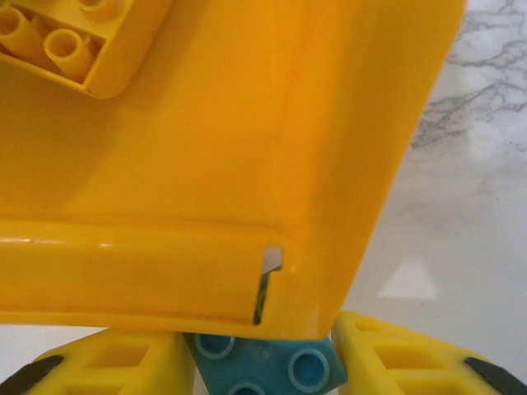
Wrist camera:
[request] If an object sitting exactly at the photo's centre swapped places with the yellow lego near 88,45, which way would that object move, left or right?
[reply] left
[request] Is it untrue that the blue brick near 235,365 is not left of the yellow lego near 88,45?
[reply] no
